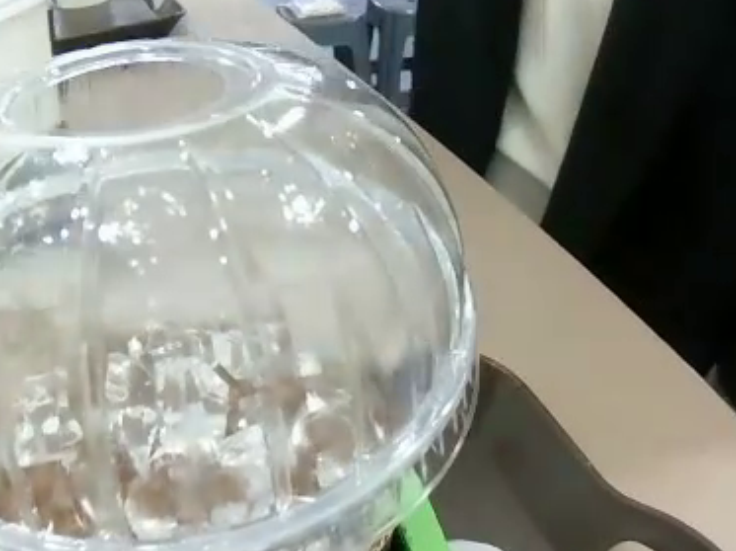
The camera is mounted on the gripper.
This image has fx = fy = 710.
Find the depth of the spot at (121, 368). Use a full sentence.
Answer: The spot at (121, 368) appears at a camera distance of 8.2 cm.
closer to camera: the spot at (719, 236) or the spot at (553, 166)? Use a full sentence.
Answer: In this photo, of the spot at (719, 236) and the spot at (553, 166), the one closer to the camera is the spot at (719, 236).
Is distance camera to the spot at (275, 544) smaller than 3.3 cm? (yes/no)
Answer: no
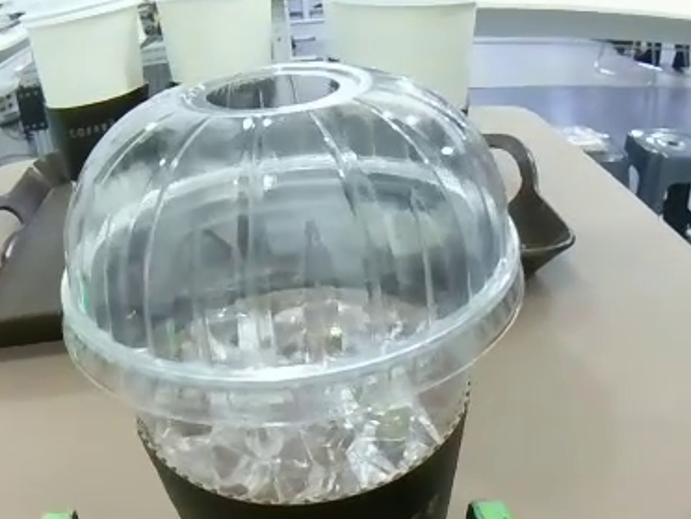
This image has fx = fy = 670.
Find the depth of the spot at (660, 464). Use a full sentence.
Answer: The spot at (660, 464) appears at a camera distance of 25.6 cm.
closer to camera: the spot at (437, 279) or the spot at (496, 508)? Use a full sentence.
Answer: In this photo, of the spot at (437, 279) and the spot at (496, 508), the one closer to the camera is the spot at (437, 279).
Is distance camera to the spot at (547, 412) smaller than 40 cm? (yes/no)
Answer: yes
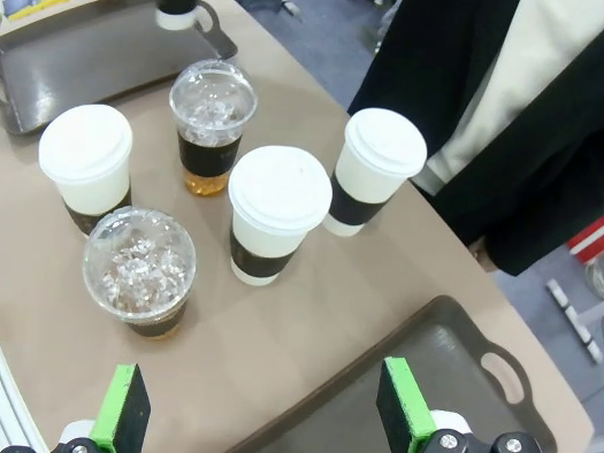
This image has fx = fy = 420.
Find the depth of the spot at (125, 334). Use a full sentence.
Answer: The spot at (125, 334) appears at a camera distance of 41.1 cm.
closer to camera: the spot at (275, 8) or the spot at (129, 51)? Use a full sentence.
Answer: In this photo, of the spot at (275, 8) and the spot at (129, 51), the one closer to the camera is the spot at (129, 51).
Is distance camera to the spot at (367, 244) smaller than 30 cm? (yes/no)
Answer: no
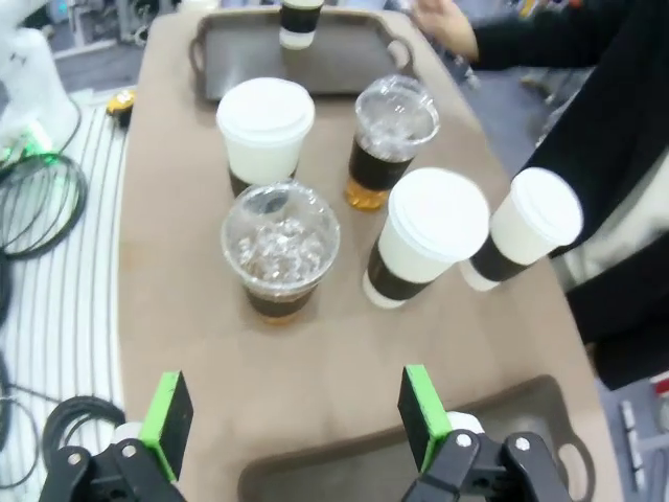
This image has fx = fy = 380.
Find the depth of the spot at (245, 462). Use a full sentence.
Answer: The spot at (245, 462) appears at a camera distance of 32.9 cm.
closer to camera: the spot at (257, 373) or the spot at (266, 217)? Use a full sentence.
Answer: In this photo, of the spot at (257, 373) and the spot at (266, 217), the one closer to the camera is the spot at (266, 217).
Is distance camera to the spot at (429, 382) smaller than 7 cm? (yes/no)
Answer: no
